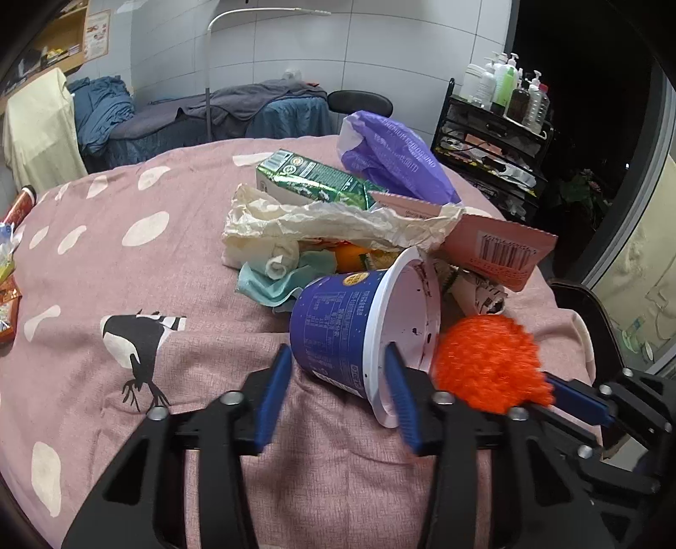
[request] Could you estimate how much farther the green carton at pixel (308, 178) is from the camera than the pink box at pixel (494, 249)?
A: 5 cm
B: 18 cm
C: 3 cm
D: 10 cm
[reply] D
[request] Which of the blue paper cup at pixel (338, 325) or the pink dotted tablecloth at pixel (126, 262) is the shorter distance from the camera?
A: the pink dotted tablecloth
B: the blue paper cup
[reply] B
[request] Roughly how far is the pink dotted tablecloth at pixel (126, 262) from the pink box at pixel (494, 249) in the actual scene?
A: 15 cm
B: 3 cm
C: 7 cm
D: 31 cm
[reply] D
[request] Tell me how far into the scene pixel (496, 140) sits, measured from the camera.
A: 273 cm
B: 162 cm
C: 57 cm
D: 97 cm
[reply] C
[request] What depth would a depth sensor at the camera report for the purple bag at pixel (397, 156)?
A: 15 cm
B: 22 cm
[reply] B
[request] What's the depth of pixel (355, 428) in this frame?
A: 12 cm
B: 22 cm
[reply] A
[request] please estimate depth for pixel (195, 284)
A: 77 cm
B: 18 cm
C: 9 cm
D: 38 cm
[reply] B
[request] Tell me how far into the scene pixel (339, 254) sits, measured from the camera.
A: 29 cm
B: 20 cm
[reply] B
